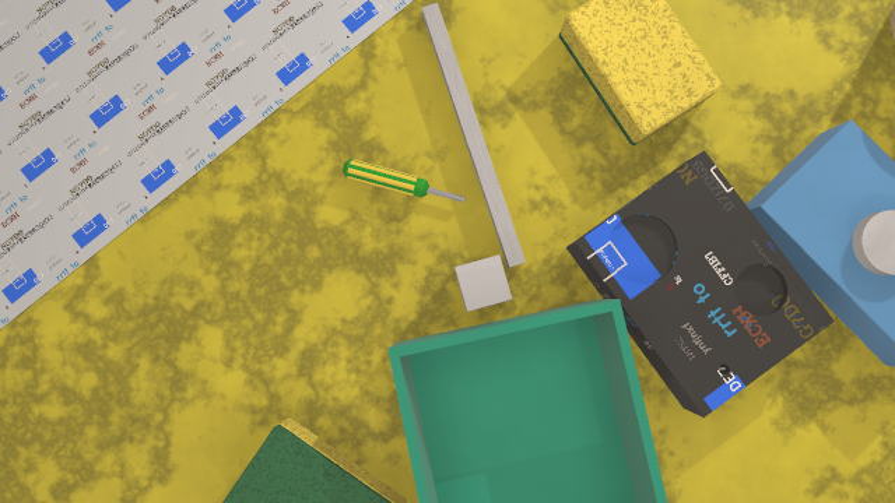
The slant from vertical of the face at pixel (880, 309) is 90°.
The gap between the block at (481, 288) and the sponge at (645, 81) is 14 cm.
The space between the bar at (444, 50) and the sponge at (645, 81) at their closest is 9 cm.
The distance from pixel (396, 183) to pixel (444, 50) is 11 cm.
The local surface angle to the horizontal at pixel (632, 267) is 0°.
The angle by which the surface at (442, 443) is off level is 0°.
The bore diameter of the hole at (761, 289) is 4 cm.
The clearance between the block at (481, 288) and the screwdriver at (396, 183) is 5 cm.
